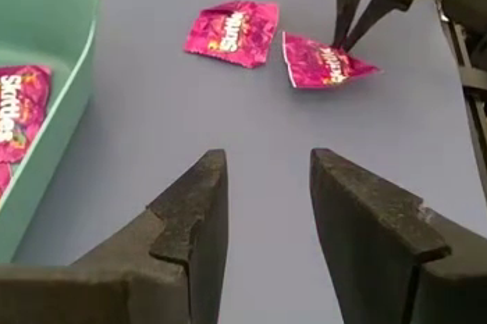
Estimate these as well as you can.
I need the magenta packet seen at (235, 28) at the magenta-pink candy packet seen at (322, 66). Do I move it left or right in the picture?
right
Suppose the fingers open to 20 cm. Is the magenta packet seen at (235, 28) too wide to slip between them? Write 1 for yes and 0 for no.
0
